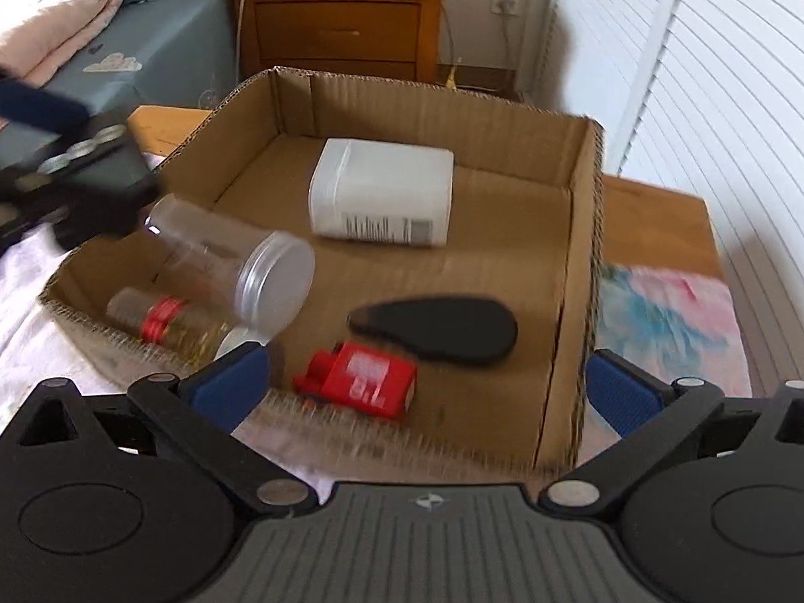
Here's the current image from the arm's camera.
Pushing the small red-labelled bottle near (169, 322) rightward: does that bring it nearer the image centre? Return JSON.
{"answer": "yes"}
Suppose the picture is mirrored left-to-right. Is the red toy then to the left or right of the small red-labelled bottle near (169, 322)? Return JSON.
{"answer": "left"}
